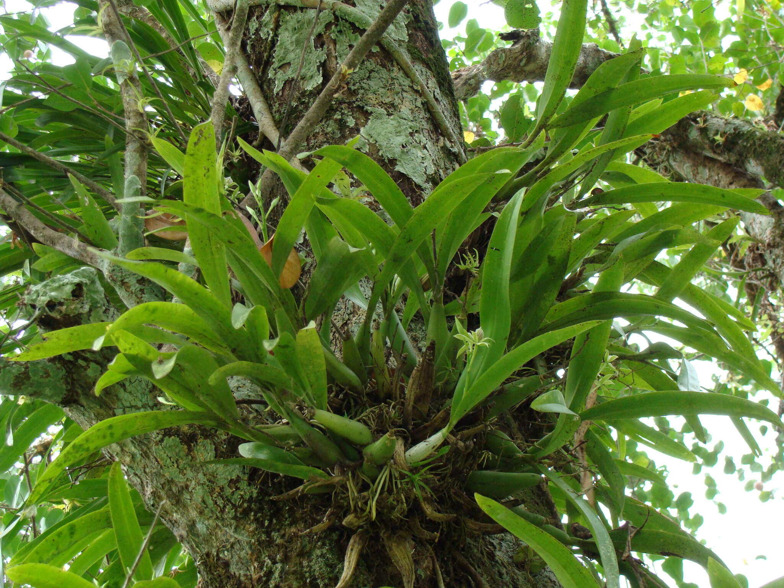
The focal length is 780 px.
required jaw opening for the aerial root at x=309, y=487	0.7 cm
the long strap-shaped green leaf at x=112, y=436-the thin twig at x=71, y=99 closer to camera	the long strap-shaped green leaf
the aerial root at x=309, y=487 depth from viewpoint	65.5 cm
